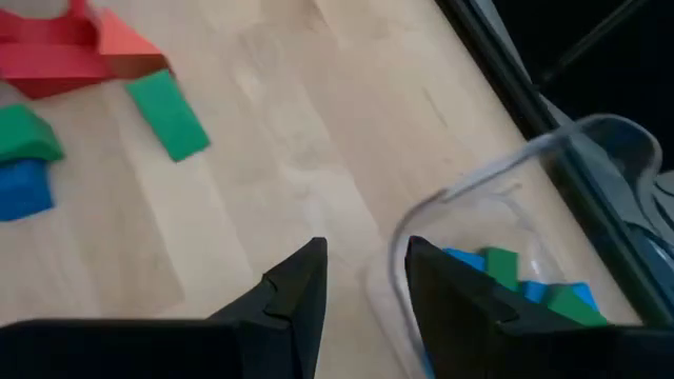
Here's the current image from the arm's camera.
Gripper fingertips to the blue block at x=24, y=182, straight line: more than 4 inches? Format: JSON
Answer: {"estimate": true}
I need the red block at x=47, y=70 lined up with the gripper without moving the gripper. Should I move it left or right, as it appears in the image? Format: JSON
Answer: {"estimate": "right"}
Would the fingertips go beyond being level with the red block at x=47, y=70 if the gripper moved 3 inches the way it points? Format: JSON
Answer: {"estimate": false}
